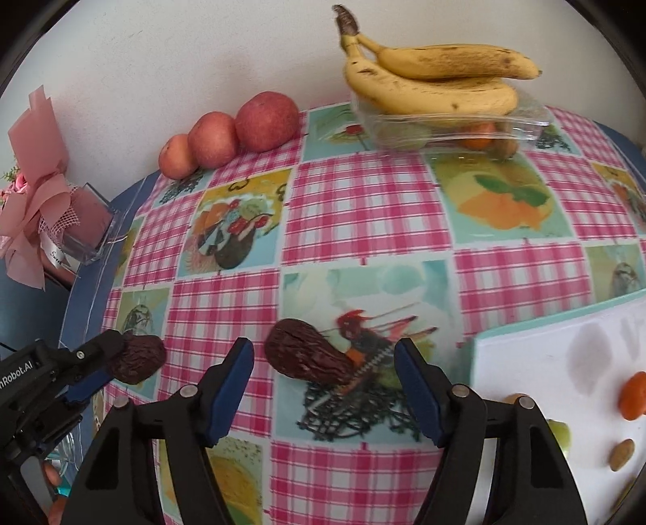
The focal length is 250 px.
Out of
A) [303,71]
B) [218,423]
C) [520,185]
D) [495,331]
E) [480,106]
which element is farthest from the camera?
[303,71]

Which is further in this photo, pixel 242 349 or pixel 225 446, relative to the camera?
pixel 225 446

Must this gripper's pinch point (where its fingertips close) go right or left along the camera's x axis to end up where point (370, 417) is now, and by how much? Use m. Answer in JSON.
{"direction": "right", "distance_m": 0.027}

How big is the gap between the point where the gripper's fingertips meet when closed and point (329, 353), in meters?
0.006

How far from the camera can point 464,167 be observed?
17.3 centimetres

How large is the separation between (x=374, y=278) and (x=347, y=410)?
0.085 m

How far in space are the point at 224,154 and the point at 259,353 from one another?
0.241m

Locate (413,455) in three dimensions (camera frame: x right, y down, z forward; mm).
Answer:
(52, 102, 108)

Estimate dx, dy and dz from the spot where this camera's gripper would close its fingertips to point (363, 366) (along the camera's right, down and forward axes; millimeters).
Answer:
(24, 17, 11)

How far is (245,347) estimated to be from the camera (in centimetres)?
10.4

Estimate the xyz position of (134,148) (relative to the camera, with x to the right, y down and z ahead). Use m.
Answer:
(-0.359, -0.247, 0.322)

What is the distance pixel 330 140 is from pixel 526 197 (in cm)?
20.4

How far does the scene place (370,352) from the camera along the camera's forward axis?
0.143m

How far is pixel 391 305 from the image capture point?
14.9cm

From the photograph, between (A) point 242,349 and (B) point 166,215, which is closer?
(A) point 242,349

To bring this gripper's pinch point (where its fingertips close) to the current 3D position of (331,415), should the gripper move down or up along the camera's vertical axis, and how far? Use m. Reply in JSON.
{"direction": "down", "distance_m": 0.046}

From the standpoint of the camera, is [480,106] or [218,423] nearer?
[218,423]

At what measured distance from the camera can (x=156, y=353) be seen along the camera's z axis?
0.134 metres

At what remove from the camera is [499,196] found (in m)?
0.150

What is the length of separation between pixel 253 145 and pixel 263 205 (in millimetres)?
94

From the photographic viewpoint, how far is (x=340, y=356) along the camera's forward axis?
0.433 feet

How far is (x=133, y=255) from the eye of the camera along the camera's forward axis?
0.265 m

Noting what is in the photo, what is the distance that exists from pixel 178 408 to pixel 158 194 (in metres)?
0.374

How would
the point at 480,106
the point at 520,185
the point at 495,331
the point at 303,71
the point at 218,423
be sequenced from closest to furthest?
1. the point at 218,423
2. the point at 495,331
3. the point at 480,106
4. the point at 520,185
5. the point at 303,71

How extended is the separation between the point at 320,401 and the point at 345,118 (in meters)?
0.293

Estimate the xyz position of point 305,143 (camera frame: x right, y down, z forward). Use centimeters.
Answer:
(-1.8, -15.1, 25.1)

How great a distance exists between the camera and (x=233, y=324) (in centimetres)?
17.7
